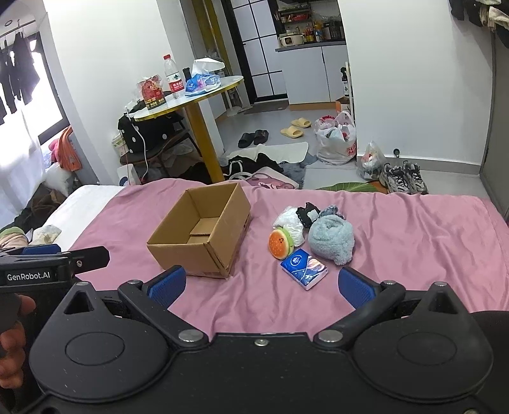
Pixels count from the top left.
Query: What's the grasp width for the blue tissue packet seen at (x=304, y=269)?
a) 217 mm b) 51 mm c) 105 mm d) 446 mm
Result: b
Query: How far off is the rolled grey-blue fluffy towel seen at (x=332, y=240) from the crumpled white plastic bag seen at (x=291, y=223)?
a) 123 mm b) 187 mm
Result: a
